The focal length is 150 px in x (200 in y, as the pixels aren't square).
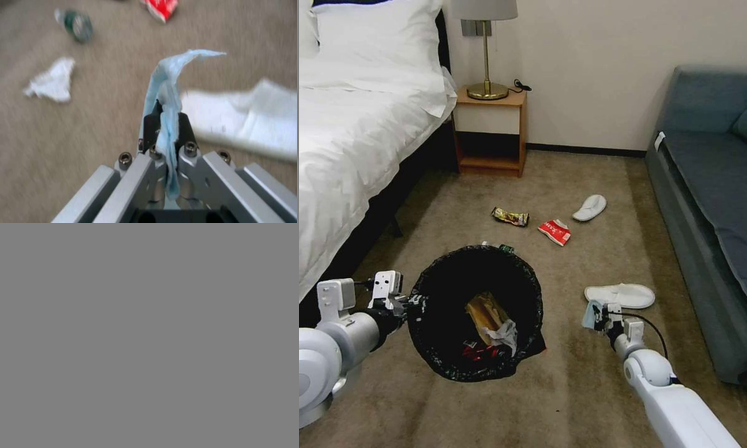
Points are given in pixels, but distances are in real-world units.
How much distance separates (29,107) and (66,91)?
0.09m

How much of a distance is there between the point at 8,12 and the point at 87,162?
0.69m

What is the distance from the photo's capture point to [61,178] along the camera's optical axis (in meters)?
0.26

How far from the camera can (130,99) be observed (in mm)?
334

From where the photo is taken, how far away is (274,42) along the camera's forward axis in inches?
15.58

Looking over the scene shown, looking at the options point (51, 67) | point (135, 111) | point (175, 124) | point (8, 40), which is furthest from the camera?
point (8, 40)

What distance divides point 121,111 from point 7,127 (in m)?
0.24

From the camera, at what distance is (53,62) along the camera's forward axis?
42.1 centimetres

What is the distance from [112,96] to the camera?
1.117ft

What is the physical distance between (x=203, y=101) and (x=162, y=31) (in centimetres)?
24.9

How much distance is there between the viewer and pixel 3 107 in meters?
0.35

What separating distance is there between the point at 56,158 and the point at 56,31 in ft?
1.24

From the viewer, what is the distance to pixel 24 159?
0.915 feet

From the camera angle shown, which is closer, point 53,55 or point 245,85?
point 245,85

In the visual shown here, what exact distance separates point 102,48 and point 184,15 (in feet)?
0.91

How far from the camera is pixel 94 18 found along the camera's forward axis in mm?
532

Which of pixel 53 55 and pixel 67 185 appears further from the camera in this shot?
pixel 53 55

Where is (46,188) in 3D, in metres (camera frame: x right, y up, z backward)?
(-0.173, -0.096, -0.250)

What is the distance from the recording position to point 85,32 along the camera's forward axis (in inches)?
17.50

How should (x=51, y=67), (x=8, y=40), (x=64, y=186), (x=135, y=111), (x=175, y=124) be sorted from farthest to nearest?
(x=8, y=40)
(x=51, y=67)
(x=135, y=111)
(x=64, y=186)
(x=175, y=124)

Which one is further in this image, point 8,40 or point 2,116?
point 8,40

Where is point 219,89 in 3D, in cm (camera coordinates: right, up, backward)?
(15.4, 3.7, -32.9)

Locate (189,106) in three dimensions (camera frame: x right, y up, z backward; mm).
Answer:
(75, 8, -284)
